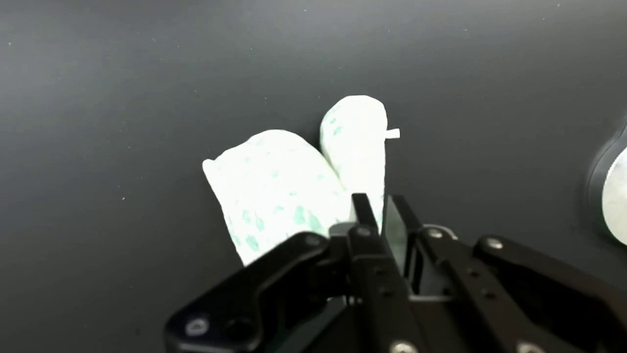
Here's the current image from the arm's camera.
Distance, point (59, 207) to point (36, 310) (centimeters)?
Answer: Just about 11.4 centimeters.
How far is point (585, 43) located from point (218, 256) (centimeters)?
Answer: They're about 47.2 centimeters apart.
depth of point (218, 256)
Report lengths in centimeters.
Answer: I'd estimate 38.8 centimeters.
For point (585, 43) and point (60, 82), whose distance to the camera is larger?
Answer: The more distant is point (585, 43).
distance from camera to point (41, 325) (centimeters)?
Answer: About 37.4 centimeters from the camera.
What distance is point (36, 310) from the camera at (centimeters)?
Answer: 37.1 centimeters, roughly.
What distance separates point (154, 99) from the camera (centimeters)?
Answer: Somewhere near 35.0 centimeters.
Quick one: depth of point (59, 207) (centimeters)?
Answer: It's about 35.6 centimeters away.
